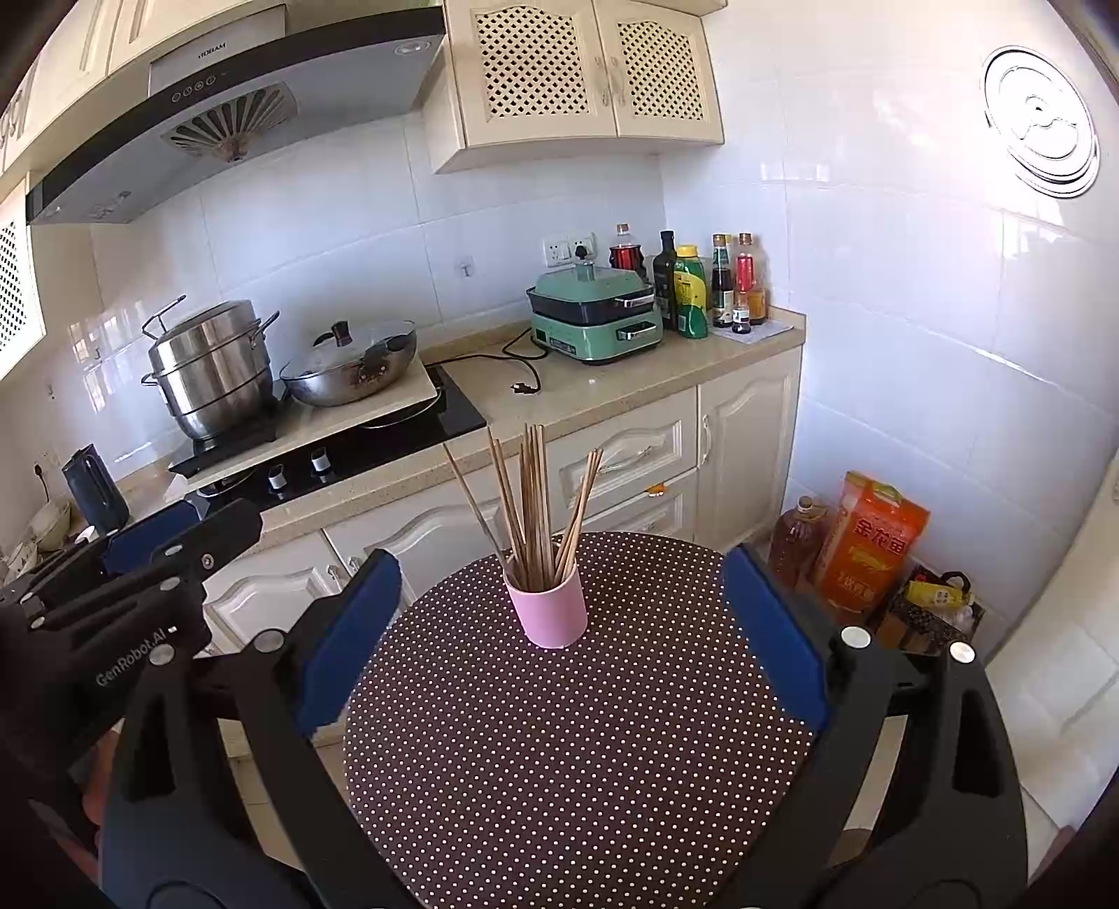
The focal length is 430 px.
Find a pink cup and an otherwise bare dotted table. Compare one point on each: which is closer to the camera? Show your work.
Pink cup: pixel (547, 610), depth ≈ 42.8 cm
Otherwise bare dotted table: pixel (574, 762), depth ≈ 33.3 cm
Comparison: 33.3 < 42.8
Closer to the camera: otherwise bare dotted table
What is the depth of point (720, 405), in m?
0.963
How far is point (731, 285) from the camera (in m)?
1.044
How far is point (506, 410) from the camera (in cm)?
83.9
